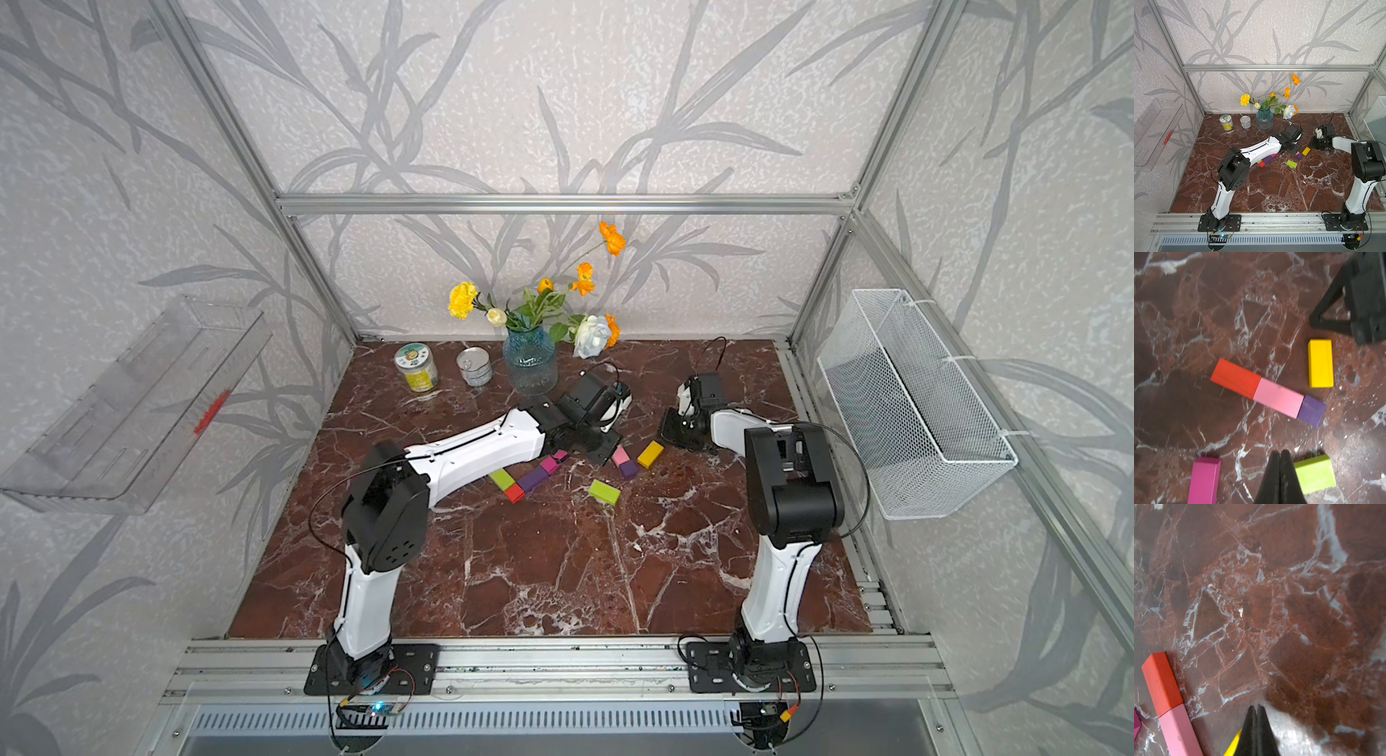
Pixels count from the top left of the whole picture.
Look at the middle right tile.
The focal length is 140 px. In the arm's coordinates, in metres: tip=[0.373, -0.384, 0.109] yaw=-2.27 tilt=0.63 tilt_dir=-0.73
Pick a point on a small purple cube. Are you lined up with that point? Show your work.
Small purple cube: at (1311, 411)
Where the gripper would land, going straight down: (1279, 430)
Gap right in the picture: about 0.041 m
Gap up in the picture: about 0.024 m
Picture right, in the arm's axes = (cos(yaw), sin(yaw)) = (cos(-2.27), sin(-2.27)) = (-0.644, -0.765)
Picture up, in the arm's axes = (-sin(yaw), cos(yaw)) = (0.765, -0.644)
Move = gap right * picture right + gap up * picture up = 0.041 * (-0.644, -0.765) + 0.024 * (0.765, -0.644) = (-0.008, -0.047) m
Target = tip + move = (0.373, -0.384) + (-0.008, -0.047) = (0.365, -0.431) m
Distance to move = sqrt((-0.008)^2 + (-0.047)^2) = 0.048 m
Lined up (within 0.02 m)? 0.048 >= 0.02, so no
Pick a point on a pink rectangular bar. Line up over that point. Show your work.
Pink rectangular bar: at (1278, 401)
Where the gripper would land, going straight down: (1279, 430)
Gap right in the picture: about -0.001 m
Gap up in the picture: about 0.036 m
Picture right, in the arm's axes = (cos(yaw), sin(yaw)) = (cos(-2.27), sin(-2.27)) = (-0.644, -0.765)
Picture up, in the arm's axes = (-sin(yaw), cos(yaw)) = (0.765, -0.644)
Move = gap right * picture right + gap up * picture up = -0.001 * (-0.644, -0.765) + 0.036 * (0.765, -0.644) = (0.028, -0.022) m
Target = tip + move = (0.373, -0.384) + (0.028, -0.022) = (0.401, -0.406) m
Distance to move = sqrt(0.028^2 + (-0.022)^2) = 0.036 m
Lined up already (within 0.02 m)? 0.036 >= 0.02, so no
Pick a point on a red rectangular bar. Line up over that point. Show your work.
Red rectangular bar: at (1236, 378)
Where the gripper would land, going straight down: (1279, 430)
Gap right in the picture: about -0.056 m
Gap up in the picture: about 0.063 m
Picture right, in the arm's axes = (cos(yaw), sin(yaw)) = (cos(-2.27), sin(-2.27)) = (-0.644, -0.765)
Picture up, in the arm's axes = (-sin(yaw), cos(yaw)) = (0.765, -0.644)
Move = gap right * picture right + gap up * picture up = -0.056 * (-0.644, -0.765) + 0.063 * (0.765, -0.644) = (0.084, 0.002) m
Target = tip + move = (0.373, -0.384) + (0.084, 0.002) = (0.457, -0.382) m
Distance to move = sqrt(0.084^2 + 0.002^2) = 0.084 m
Lined up already (within 0.02 m)? 0.084 >= 0.02, so no
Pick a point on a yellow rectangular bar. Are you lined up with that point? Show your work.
Yellow rectangular bar: at (1320, 363)
Where the gripper would land, going straight down: (1279, 430)
Gap right in the picture: about 0.055 m
Gap up in the picture: about 0.082 m
Picture right, in the arm's axes = (cos(yaw), sin(yaw)) = (cos(-2.27), sin(-2.27)) = (-0.644, -0.765)
Picture up, in the arm's axes = (-sin(yaw), cos(yaw)) = (0.765, -0.644)
Move = gap right * picture right + gap up * picture up = 0.055 * (-0.644, -0.765) + 0.082 * (0.765, -0.644) = (0.027, -0.095) m
Target = tip + move = (0.373, -0.384) + (0.027, -0.095) = (0.400, -0.479) m
Distance to move = sqrt(0.027^2 + (-0.095)^2) = 0.099 m
Lined up (within 0.02 m)? 0.099 >= 0.02, so no
